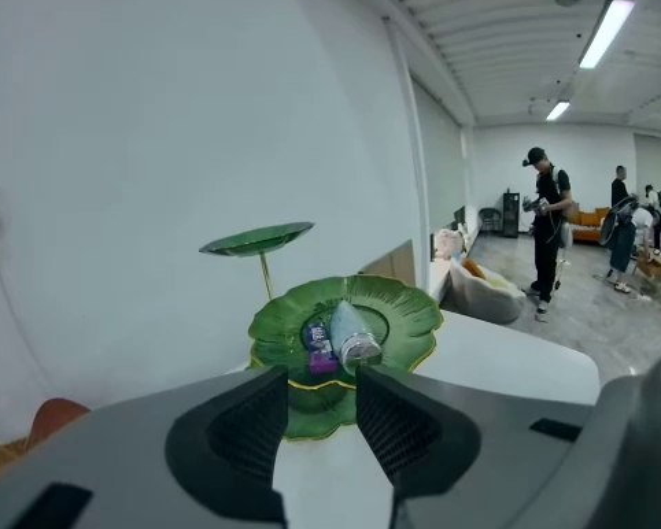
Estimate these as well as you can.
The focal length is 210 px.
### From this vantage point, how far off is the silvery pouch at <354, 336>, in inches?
6.3

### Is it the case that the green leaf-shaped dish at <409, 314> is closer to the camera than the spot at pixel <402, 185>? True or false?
True

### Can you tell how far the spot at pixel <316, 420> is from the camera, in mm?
244

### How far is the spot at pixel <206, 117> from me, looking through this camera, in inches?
15.9

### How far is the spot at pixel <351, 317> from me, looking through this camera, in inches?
7.6

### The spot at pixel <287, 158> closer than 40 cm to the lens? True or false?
False

